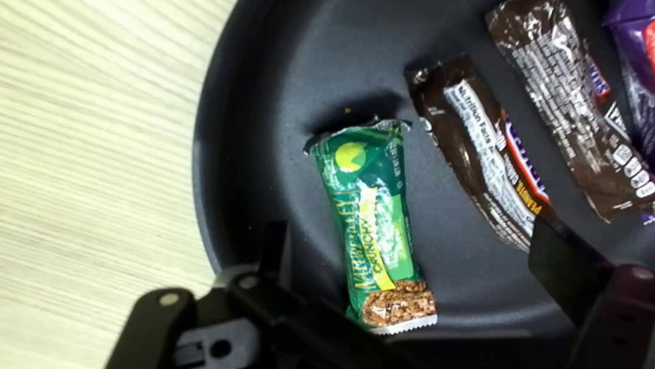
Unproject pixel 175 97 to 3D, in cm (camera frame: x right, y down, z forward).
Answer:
(-7.6, -4.4, 22.4)

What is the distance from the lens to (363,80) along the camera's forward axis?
0.712 feet

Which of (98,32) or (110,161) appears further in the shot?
(110,161)

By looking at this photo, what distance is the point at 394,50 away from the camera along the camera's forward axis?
21.0cm

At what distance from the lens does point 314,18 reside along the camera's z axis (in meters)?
0.200

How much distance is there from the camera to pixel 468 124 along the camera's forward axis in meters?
0.202

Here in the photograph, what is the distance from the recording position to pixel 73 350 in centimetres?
31.0

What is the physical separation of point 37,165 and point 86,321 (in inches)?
4.55

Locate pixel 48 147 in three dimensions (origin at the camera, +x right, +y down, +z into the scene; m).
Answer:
(-0.148, -0.019, 0.237)

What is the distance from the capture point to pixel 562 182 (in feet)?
0.804

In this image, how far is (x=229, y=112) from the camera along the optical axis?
17.7 centimetres

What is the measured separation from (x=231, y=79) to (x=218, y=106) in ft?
0.036

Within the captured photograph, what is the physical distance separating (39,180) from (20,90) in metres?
0.051

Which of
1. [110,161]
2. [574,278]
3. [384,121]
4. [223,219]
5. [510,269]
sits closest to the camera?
[574,278]

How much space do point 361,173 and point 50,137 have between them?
0.163 metres

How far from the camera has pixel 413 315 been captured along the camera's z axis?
0.260m

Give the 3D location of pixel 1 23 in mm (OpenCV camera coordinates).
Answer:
(-150, -74, 206)

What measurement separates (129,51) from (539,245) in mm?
196

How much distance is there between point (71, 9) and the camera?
0.203 meters

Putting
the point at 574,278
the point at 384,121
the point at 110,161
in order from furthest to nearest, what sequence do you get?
the point at 110,161, the point at 384,121, the point at 574,278

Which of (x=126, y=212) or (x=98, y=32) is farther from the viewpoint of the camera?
(x=126, y=212)

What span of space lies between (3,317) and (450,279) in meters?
0.291

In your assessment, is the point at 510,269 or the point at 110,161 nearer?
the point at 110,161
